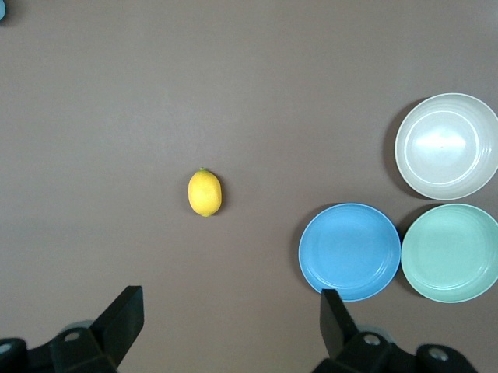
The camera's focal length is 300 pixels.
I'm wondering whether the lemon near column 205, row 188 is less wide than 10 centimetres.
Yes
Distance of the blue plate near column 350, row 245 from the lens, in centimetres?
60.1
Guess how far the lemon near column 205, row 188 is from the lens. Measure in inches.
21.7
